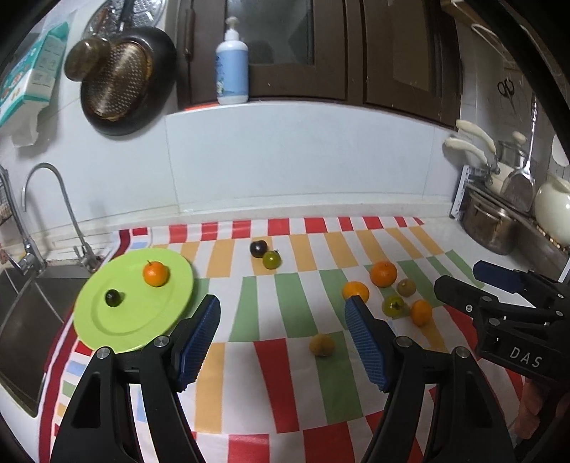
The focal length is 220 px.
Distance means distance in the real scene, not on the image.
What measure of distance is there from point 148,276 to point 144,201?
8.12 inches

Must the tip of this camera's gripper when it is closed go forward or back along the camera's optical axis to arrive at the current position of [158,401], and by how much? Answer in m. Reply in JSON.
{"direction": "back", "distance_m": 0.086}

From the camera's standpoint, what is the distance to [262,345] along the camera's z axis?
230 millimetres

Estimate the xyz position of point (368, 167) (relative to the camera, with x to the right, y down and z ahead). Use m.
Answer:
(0.185, -0.161, 0.428)

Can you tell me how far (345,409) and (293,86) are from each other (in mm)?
535

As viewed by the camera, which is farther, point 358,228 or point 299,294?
point 358,228

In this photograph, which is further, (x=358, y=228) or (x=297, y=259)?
(x=358, y=228)

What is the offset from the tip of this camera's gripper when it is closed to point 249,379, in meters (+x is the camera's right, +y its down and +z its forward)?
(-0.033, 0.108, 0.062)

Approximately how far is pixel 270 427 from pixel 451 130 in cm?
70.7

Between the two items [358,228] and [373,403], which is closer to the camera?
[373,403]

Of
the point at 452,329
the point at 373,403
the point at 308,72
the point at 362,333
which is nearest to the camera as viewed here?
the point at 362,333

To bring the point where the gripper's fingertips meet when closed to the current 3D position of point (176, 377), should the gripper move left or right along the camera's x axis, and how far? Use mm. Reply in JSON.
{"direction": "left", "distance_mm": 37}

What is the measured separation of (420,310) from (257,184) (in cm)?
35.7

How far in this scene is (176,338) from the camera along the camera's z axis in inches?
2.98

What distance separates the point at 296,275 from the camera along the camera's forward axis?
33.0 cm

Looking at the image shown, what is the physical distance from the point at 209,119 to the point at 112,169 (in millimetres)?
239

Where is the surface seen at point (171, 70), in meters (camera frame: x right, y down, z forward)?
(-0.193, -0.297, 0.254)

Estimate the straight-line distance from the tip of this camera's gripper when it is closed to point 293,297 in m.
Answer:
0.169

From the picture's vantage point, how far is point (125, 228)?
1.319 feet

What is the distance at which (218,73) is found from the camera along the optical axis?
0.300m

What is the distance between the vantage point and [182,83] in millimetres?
332

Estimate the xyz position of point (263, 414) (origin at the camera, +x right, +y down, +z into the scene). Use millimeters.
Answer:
(-18, 164, 160)

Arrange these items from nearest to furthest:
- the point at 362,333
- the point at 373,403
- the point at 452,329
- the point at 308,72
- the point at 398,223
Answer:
the point at 362,333
the point at 373,403
the point at 452,329
the point at 308,72
the point at 398,223

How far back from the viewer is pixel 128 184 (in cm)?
36.9

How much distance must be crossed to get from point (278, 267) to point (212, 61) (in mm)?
434

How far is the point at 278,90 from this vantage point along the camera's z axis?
1.238 ft

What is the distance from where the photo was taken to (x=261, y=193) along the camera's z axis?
432 millimetres
